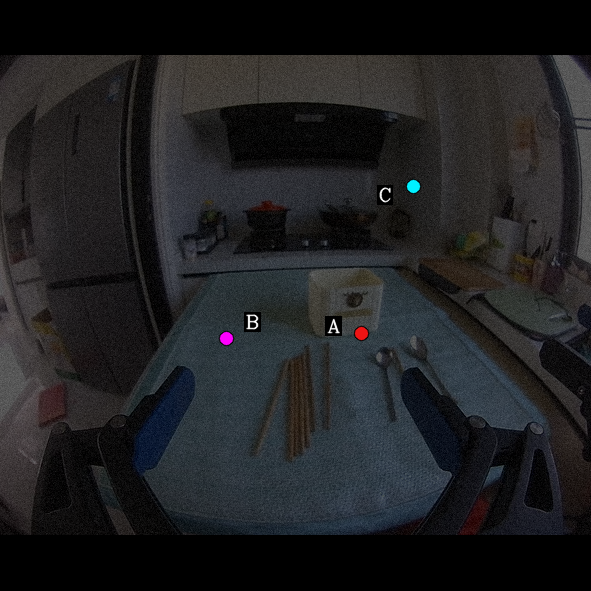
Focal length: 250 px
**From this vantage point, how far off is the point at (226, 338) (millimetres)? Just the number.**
574

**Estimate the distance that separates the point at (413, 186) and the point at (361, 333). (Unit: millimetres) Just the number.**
1148

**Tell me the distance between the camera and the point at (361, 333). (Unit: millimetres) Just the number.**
577

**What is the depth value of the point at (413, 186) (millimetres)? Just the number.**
1257

